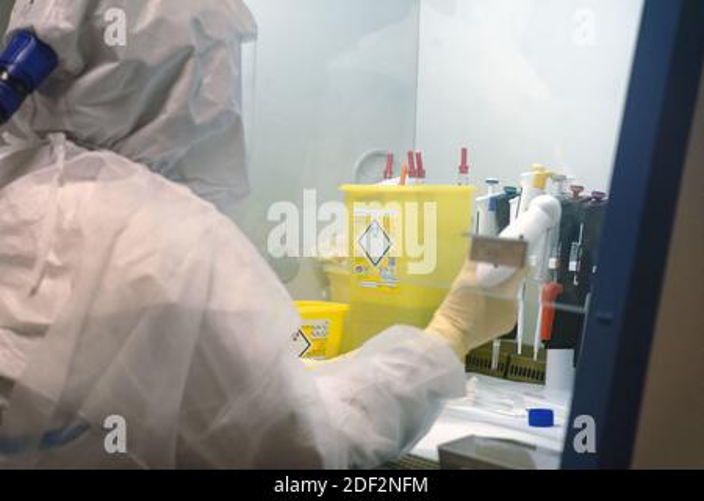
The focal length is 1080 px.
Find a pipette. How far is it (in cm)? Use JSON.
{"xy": [528, 196], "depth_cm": 143.2}
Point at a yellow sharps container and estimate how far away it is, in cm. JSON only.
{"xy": [401, 254], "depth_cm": 148.1}
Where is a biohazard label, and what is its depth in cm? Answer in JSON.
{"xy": [377, 248], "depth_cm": 152.7}
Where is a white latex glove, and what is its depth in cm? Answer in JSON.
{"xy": [476, 312], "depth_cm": 121.6}
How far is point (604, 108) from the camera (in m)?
1.58
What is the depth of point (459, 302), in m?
1.21
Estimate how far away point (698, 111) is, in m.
1.05
